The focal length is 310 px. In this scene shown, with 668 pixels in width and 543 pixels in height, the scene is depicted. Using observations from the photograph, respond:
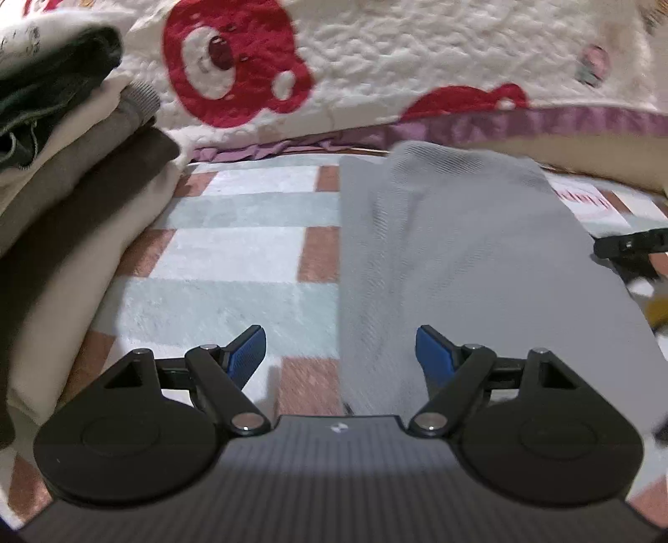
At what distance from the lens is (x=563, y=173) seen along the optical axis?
39.5 cm

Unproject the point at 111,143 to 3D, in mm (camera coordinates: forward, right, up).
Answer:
(216, -205, 108)

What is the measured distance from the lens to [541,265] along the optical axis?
0.757 ft

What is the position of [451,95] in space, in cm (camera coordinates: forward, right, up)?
(35.0, 15.0, 21.8)

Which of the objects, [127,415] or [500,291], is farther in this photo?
[500,291]

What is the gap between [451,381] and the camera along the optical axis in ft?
0.252

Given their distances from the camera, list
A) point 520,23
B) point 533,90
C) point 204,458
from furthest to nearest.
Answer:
point 533,90
point 520,23
point 204,458

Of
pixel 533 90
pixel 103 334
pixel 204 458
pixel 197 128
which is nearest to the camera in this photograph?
pixel 204 458

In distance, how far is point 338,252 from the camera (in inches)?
10.43

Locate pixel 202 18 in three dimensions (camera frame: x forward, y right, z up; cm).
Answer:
(29.3, -17.9, 32.5)

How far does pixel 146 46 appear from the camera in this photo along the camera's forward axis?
1.035 ft

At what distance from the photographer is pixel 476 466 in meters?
0.045

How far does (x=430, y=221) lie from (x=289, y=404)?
0.190 m

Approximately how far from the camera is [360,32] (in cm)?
30.9

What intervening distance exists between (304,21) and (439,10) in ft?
0.551

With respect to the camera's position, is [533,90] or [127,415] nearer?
[127,415]

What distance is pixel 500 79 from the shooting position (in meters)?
0.322

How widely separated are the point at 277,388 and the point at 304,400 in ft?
0.061

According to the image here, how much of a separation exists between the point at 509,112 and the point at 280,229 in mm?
348

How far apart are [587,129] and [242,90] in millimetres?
513

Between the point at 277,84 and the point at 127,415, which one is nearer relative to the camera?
the point at 127,415

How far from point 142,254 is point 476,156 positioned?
0.373 meters

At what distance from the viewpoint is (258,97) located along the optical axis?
37.5 centimetres
